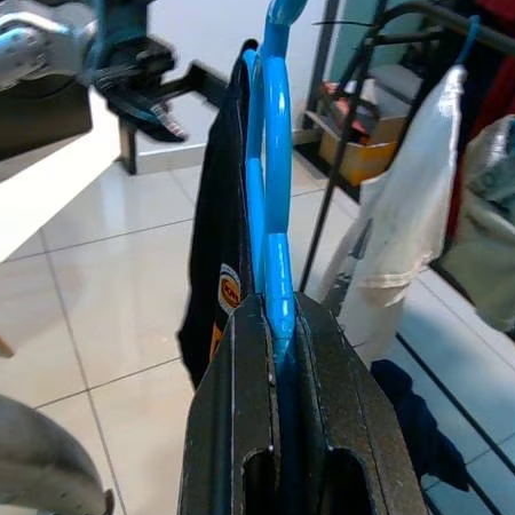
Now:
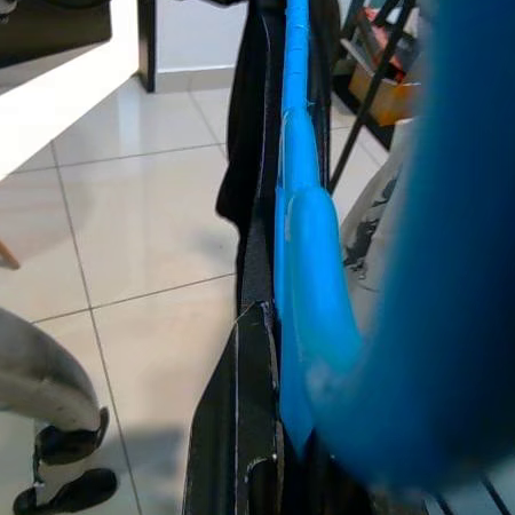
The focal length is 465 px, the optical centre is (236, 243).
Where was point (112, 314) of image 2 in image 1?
[109, 393]
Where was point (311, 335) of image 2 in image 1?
moved
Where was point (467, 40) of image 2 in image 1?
moved
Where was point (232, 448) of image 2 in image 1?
on the gripper
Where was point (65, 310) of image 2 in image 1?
[61, 394]
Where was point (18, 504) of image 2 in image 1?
out of view
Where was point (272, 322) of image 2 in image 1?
on the gripper
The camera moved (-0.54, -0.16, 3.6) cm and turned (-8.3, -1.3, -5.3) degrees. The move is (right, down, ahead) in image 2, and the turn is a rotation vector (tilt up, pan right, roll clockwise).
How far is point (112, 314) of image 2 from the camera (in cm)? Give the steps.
Same point in image 1: (109, 393)
Lens distortion: small
Without the rotation = (109, 393) rotated by (8.3, 1.3, 5.3) degrees = (115, 310)
Disparity in y = 310 - 314 = -4 px, too small to triangulate
Estimated depth ≈ 113.8 cm
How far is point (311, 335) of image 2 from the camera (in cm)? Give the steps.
Same point in image 1: it moved, so can't triangulate
Estimated depth ≈ 6.8 cm
